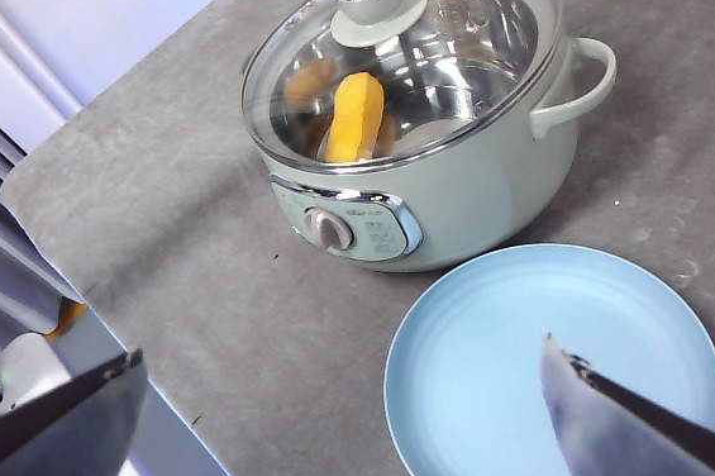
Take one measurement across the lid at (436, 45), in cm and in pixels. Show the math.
Actual size ~ 24.0 cm
Edge pixels: (243, 98), (559, 13)
Size in pixels = sqrt((559 - 243)**2 + (98 - 13)**2) = 327 px
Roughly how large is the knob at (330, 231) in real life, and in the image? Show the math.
Actual size ~ 3.8 cm
Edge pixels: (305, 219), (351, 242)
Size in pixels = sqrt((351 - 305)**2 + (242 - 219)**2) = 51 px
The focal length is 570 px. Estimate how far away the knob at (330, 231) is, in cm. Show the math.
Depth = focal length * actual size / size in pixels = 570 * 3.8 / 51 = 42.5 cm
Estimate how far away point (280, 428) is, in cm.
42.2
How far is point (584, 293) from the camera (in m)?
0.396
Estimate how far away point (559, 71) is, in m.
0.365
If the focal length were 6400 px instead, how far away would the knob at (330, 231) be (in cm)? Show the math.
Depth = focal length * actual size / size in pixels = 6400 * 3.8 / 51 = 476.9 cm
